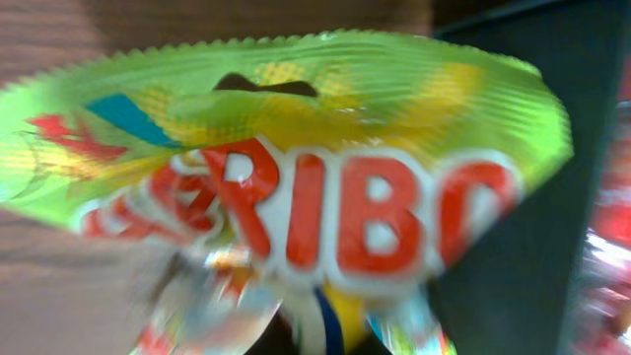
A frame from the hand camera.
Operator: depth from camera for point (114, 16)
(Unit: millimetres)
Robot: Approx. 113 millimetres.
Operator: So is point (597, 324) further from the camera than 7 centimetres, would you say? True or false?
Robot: True.
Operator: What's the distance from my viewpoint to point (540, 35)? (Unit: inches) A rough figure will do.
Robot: Approx. 4 inches.
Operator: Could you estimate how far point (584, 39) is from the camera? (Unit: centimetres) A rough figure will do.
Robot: Approx. 8 centimetres.
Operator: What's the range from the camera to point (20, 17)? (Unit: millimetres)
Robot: Approx. 109 millimetres.
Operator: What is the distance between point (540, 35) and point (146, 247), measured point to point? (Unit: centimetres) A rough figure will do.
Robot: Approx. 16 centimetres.
